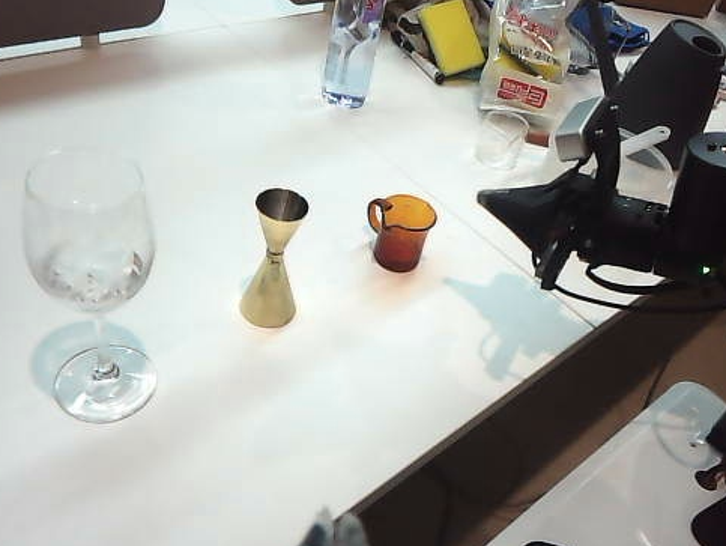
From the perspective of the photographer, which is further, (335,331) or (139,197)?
(335,331)

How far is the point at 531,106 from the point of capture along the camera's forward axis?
0.960 metres

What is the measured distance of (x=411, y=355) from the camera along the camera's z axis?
0.636 m

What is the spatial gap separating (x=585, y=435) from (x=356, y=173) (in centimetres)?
97.7

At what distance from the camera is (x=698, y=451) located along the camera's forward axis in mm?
618

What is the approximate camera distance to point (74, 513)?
0.480m

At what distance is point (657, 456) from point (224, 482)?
1.249 feet

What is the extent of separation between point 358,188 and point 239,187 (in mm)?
138

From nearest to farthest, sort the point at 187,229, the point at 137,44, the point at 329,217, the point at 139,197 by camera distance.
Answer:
the point at 139,197 → the point at 187,229 → the point at 329,217 → the point at 137,44

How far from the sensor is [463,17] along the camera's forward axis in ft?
3.388

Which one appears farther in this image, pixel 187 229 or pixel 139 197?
pixel 187 229

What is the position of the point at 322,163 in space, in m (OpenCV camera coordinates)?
(-0.049, -0.133, 0.832)

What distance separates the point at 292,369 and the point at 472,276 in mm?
238

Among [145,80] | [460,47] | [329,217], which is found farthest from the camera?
[460,47]

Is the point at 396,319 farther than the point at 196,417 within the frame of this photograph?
Yes

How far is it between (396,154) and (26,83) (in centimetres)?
44.8

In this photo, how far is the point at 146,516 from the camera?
487 millimetres

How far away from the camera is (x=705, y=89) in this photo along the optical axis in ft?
2.955

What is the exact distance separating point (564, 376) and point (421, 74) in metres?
0.896

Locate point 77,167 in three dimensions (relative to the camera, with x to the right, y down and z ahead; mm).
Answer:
(-179, -66, 442)

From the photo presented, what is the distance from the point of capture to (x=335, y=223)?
2.476ft

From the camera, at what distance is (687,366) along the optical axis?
1.727 m

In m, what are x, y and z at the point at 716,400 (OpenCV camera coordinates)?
(0.353, 0.128, 0.668)
